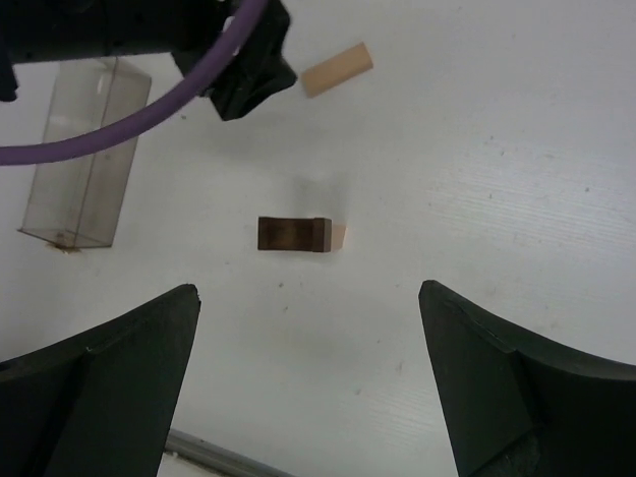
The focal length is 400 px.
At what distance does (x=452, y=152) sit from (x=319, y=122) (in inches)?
5.77

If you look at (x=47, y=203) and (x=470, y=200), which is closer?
(x=470, y=200)

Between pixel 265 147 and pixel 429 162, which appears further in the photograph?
pixel 265 147

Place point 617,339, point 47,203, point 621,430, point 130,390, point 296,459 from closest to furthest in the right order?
1. point 621,430
2. point 130,390
3. point 617,339
4. point 296,459
5. point 47,203

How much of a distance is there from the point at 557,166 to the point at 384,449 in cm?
33.8

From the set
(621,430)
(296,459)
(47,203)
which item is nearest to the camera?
(621,430)

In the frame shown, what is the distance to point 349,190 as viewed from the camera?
43.6cm

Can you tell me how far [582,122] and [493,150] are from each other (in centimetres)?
8.4

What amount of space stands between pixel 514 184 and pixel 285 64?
0.817 feet

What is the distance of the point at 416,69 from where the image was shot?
41.9cm

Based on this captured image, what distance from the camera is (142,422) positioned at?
0.10 m

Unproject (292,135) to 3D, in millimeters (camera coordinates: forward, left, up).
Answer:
(453, 28, 116)

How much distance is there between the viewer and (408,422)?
41.8 centimetres

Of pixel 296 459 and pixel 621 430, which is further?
pixel 296 459

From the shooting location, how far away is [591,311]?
0.38 m

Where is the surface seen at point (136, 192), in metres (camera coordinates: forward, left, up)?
(0.504, 0.227, 0.057)

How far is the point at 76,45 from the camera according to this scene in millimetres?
217

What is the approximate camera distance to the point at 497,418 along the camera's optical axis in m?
0.08

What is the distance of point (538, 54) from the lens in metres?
0.39

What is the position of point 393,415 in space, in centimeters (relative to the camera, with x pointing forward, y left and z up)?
(42.2, -8.0, -18.7)

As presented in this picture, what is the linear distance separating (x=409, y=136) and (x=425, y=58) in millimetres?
83

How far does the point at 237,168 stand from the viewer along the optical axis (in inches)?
18.48

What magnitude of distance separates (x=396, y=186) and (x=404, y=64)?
0.13 metres
